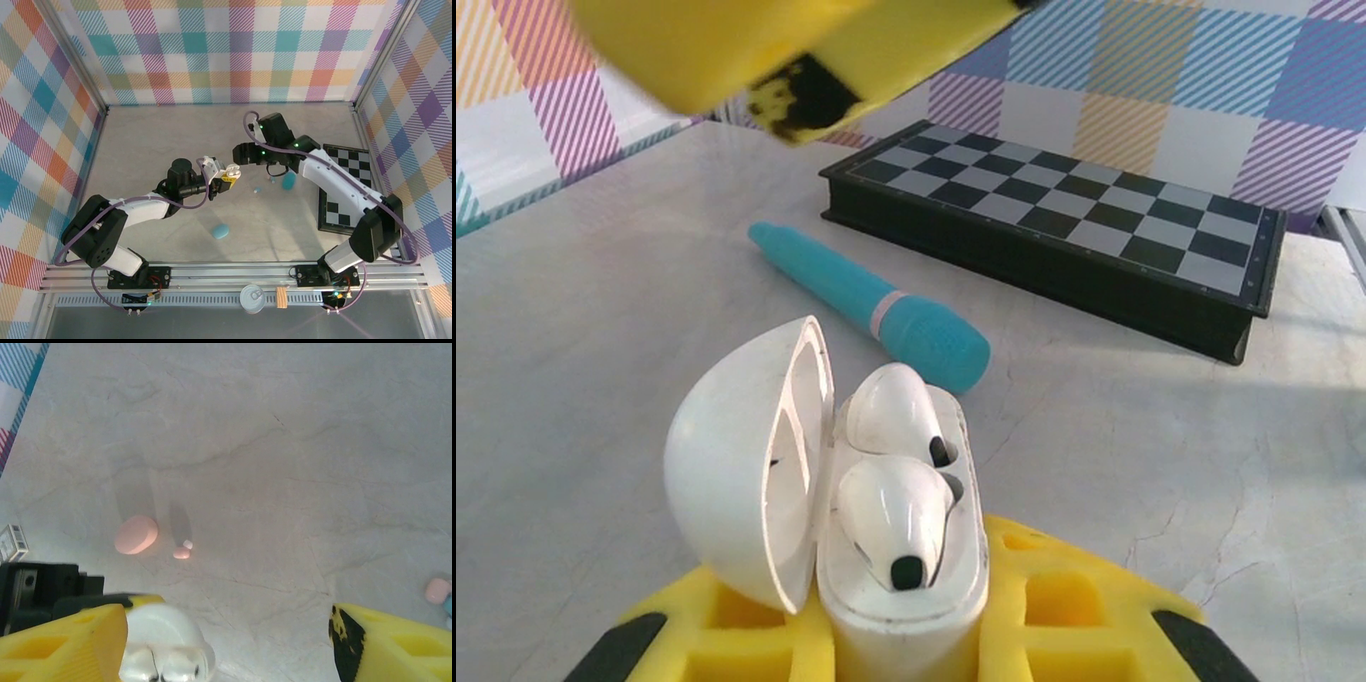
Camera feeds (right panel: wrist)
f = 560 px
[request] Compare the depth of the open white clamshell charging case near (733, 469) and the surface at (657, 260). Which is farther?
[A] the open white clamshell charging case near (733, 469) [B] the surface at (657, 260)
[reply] B
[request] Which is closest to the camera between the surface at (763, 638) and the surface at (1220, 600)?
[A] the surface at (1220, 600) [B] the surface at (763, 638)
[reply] B
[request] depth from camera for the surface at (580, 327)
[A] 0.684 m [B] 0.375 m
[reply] B
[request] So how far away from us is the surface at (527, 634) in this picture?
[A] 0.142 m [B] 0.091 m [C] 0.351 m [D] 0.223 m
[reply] D
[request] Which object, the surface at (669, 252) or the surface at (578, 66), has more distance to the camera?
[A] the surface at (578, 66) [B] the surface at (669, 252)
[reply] A
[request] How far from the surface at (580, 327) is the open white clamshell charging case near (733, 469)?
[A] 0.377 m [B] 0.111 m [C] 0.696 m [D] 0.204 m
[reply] A
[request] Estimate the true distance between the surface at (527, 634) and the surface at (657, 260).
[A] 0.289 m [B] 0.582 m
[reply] A
